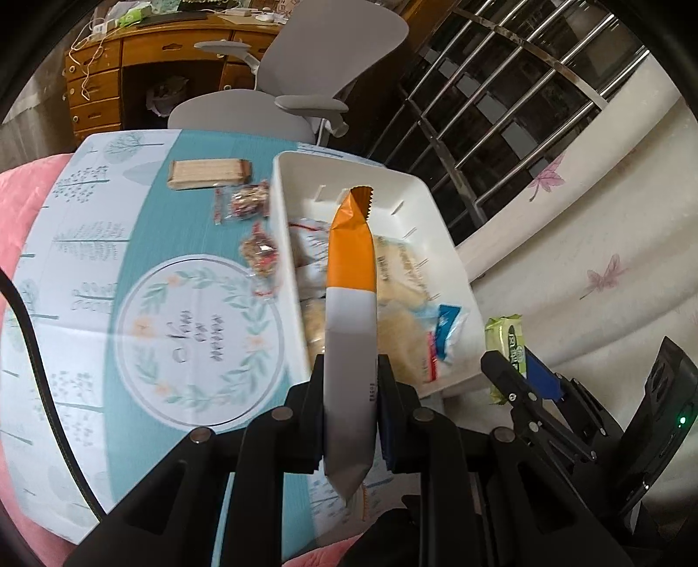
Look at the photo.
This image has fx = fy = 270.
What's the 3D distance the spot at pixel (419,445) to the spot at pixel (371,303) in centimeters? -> 5.4 centimeters
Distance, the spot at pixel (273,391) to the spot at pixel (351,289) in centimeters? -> 21.7 centimeters
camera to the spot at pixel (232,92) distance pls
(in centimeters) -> 72.7 centimeters
